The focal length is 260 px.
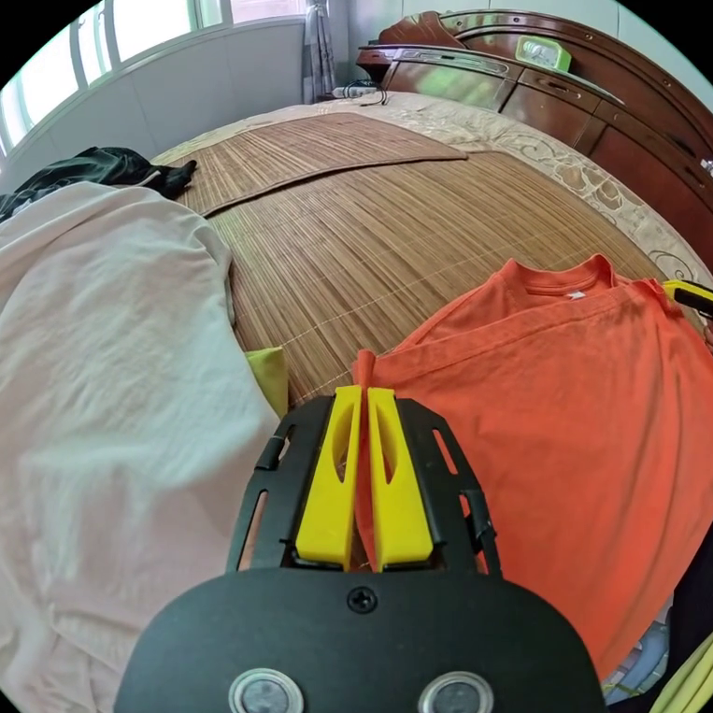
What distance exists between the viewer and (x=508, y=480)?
153 millimetres

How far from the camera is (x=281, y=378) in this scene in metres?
0.183

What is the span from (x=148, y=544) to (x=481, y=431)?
221 millimetres

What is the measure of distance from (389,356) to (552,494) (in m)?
0.167

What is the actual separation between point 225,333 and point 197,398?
62 mm

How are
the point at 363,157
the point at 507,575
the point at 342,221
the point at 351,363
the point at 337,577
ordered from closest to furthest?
the point at 337,577
the point at 507,575
the point at 351,363
the point at 342,221
the point at 363,157

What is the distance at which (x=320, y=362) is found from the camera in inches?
8.63

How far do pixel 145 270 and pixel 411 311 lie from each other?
0.801 feet

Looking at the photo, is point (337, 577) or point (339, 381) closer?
point (337, 577)

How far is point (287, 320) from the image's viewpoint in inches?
9.57

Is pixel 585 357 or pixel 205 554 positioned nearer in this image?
pixel 205 554

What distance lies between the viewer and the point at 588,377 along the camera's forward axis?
19.4cm

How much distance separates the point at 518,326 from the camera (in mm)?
222

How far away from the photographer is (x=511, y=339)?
0.704 ft

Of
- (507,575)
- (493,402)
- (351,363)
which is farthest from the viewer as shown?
(351,363)

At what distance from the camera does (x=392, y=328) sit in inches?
9.36

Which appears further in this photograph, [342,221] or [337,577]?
[342,221]

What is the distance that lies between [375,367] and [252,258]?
210 mm

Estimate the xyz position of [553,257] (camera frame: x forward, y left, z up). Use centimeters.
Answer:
(30.8, -28.2, 15.4)

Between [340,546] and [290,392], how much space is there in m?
0.160

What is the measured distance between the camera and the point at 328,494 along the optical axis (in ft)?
0.229

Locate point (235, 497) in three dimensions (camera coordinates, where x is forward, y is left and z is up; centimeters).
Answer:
(12.9, 7.1, -7.9)

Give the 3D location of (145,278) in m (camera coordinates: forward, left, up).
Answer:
(0.177, 0.176, 0.072)
